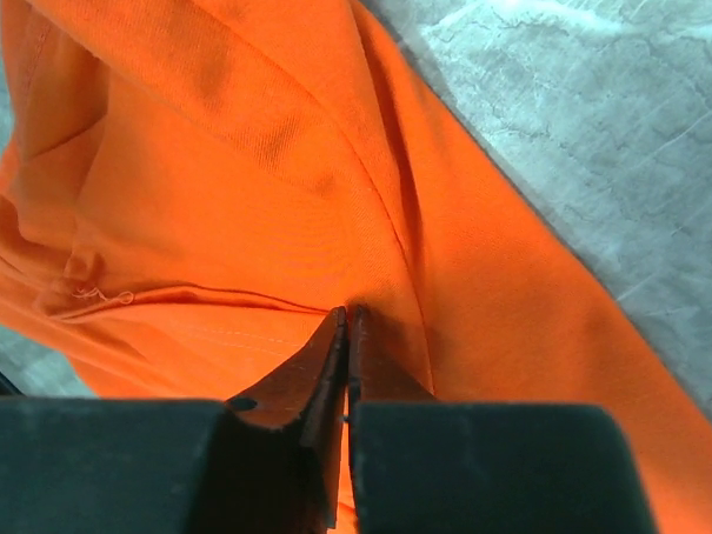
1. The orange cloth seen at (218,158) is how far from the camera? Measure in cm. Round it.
About 14 centimetres.
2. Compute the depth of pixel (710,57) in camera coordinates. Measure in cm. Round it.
Pixel (710,57) sits about 9 centimetres away.
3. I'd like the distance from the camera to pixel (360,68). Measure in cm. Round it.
It's roughly 10 centimetres from the lens.
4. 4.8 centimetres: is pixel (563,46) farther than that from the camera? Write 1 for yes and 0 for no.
1
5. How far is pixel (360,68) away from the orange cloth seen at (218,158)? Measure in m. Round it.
That's roughly 0.06 metres.
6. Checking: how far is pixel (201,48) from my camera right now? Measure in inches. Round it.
4 inches, roughly.
